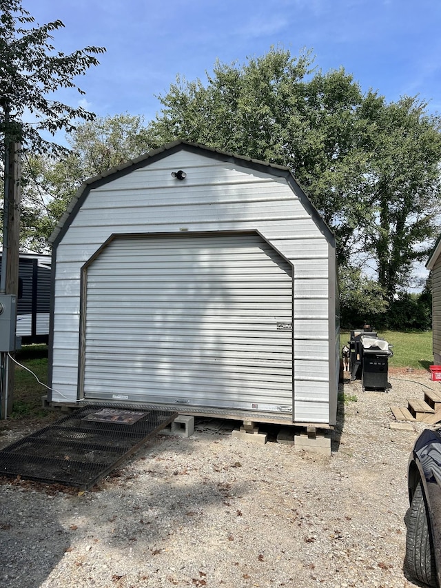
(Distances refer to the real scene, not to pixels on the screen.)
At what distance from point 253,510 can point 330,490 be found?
95cm

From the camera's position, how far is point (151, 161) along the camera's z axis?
5859 millimetres

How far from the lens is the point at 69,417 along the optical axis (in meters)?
5.38

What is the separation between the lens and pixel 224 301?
18.6 feet

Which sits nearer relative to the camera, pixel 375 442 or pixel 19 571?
pixel 19 571

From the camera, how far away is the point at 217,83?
896 inches

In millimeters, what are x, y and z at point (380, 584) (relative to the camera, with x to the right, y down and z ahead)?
(1057, 1919, 2543)

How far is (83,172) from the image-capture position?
1909 cm

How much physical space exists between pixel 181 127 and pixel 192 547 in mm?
22076

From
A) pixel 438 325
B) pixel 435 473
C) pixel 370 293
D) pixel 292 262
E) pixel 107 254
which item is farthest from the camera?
pixel 370 293

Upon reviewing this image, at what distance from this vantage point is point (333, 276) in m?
5.13

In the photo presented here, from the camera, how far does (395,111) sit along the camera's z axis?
22.9m

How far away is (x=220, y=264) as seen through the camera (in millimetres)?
5703

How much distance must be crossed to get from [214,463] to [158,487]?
843 mm

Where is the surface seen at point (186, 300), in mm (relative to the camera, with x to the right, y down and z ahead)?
(-517, 104, 5840)

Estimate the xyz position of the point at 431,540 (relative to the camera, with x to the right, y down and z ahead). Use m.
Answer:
(1.29, 1.51, 2.36)

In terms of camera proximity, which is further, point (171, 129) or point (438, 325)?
point (171, 129)

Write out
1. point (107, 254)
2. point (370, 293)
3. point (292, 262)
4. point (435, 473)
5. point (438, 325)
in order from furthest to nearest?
point (370, 293)
point (438, 325)
point (107, 254)
point (292, 262)
point (435, 473)

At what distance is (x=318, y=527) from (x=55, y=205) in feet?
52.0

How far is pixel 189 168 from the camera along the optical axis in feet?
18.7

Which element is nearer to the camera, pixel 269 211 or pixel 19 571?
pixel 19 571

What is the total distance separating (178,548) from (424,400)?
6604mm

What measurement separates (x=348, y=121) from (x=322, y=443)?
66.9ft
